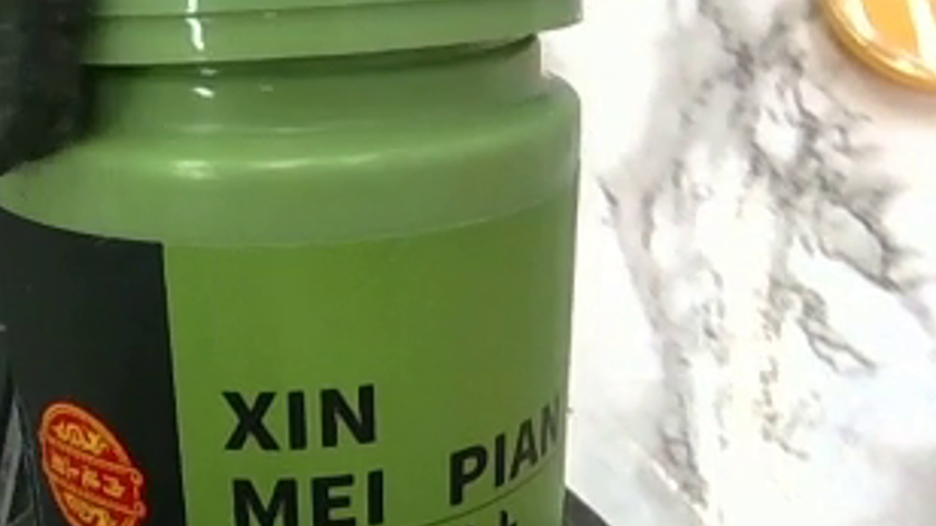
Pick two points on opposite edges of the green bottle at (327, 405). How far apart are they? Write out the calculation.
Physical size ≈ 4.3 cm
Edges: (23, 393), (563, 416)
Apparent size = √((563 - 23)² + (416 - 393)²) = 540 px
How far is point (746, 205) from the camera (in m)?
0.35
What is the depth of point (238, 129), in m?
0.08
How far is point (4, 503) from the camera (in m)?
0.36
